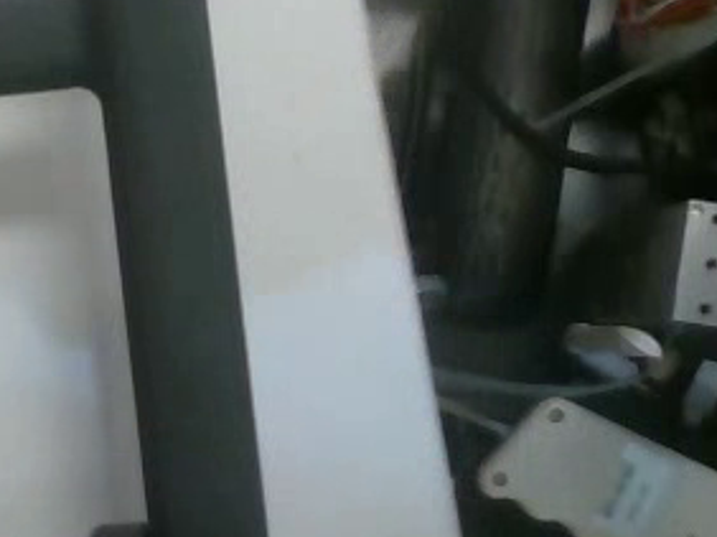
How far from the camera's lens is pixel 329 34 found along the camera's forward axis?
0.861ft

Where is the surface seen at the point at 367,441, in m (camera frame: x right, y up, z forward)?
(0.002, -0.029, 0.260)

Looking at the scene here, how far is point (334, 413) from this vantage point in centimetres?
26.0

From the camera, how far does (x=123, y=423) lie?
258mm

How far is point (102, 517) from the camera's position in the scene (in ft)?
0.84

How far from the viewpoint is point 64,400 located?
0.26 m

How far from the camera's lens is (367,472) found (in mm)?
260

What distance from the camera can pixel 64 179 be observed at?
259mm

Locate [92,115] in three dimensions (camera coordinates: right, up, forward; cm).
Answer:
(-4.5, 2.6, 26.1)

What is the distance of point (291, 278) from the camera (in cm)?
26.1

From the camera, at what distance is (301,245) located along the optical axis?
0.26m

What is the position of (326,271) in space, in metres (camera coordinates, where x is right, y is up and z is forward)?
(-0.005, 0.000, 0.261)
